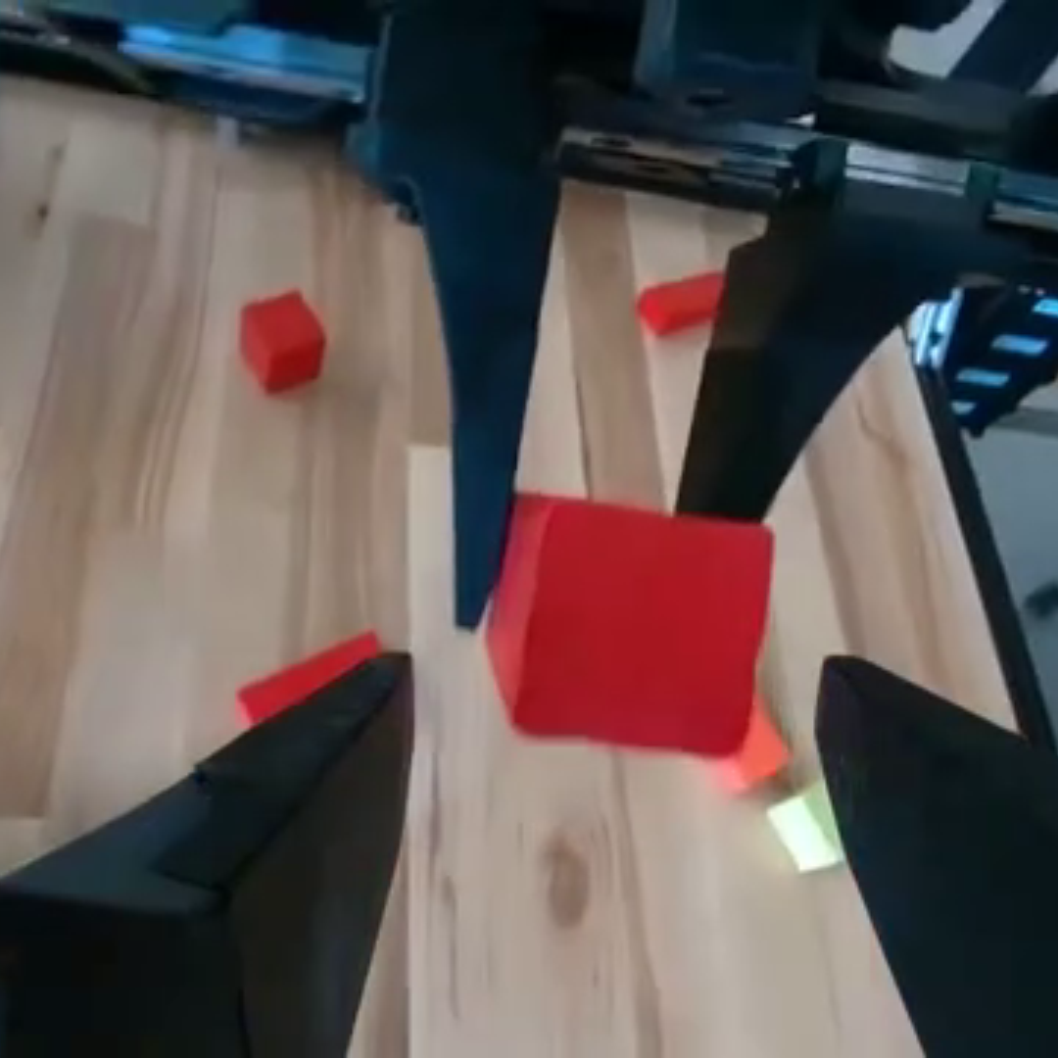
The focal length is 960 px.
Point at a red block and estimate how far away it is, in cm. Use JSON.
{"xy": [630, 615], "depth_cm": 11.8}
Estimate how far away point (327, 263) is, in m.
0.500
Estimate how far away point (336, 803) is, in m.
0.078
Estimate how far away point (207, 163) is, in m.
0.507
